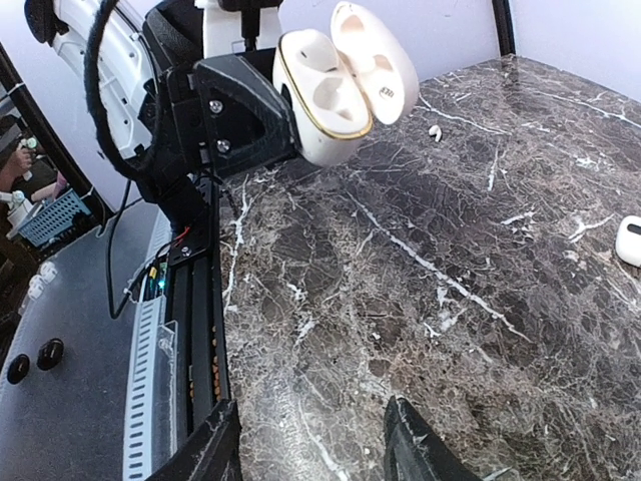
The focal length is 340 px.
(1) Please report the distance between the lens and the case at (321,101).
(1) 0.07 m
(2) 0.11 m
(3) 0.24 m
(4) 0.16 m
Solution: (2)
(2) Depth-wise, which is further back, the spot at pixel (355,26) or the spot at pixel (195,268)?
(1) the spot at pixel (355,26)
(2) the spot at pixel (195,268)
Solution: (2)
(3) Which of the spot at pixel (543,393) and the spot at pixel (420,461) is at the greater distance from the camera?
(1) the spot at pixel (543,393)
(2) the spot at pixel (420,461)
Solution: (1)
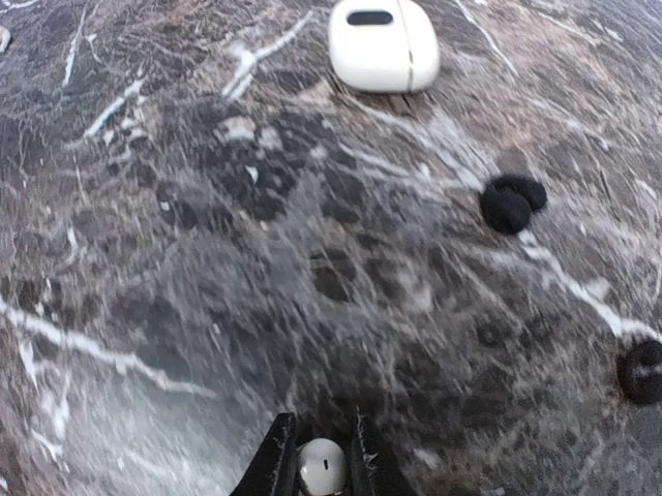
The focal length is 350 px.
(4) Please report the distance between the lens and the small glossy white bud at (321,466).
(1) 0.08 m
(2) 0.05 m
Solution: (1)
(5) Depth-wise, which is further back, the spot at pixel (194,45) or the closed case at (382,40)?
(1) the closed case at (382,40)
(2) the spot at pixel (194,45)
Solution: (2)
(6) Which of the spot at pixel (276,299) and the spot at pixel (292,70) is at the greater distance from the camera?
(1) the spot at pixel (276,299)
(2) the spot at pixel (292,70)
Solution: (2)
